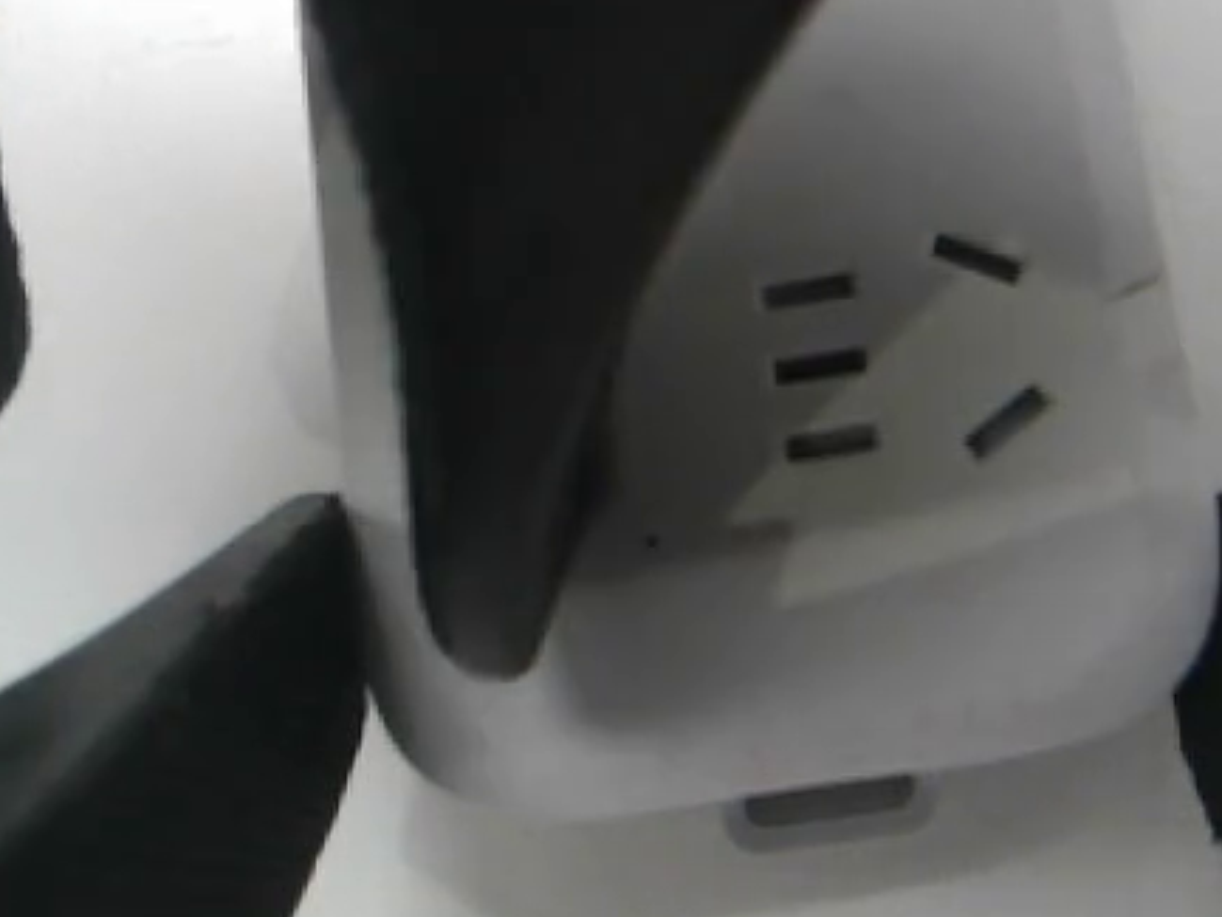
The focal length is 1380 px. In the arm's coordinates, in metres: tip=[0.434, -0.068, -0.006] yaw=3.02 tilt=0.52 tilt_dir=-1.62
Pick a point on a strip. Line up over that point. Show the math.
Strip: at (1008, 421)
Where the gripper would land: (790, 651)
Gap right in the picture: about 0.017 m
Gap up in the picture: about 0.019 m
Picture right, in the arm's axes = (cos(yaw), sin(yaw)) = (cos(3.02), sin(3.02)) = (-0.993, 0.121)
Picture up, in the arm's axes = (-sin(yaw), cos(yaw)) = (-0.121, -0.993)
Move = gap right * picture right + gap up * picture up = 0.017 * (-0.993, 0.121) + 0.019 * (-0.121, -0.993) = (-0.019, -0.017) m
Goal = tip + move = (0.434, -0.068) + (-0.019, -0.017) = (0.415, -0.085) m
Distance to move = sqrt((-0.019)^2 + (-0.017)^2) = 0.025 m
Lined up to begin with (within 0.02 m)? 0.025 >= 0.02, so no
